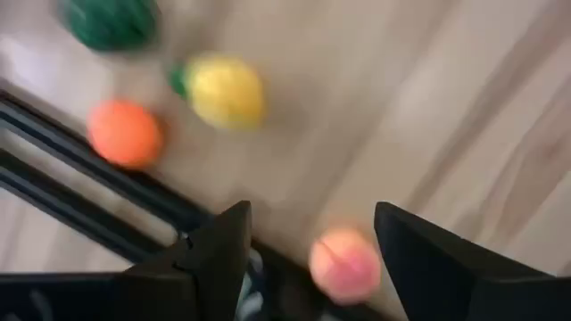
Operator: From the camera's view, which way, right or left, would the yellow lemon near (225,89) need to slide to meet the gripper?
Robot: Right.
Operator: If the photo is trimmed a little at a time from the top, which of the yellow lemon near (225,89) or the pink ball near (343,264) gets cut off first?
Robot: The yellow lemon.
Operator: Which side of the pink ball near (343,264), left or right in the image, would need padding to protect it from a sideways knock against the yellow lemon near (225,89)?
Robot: Left.
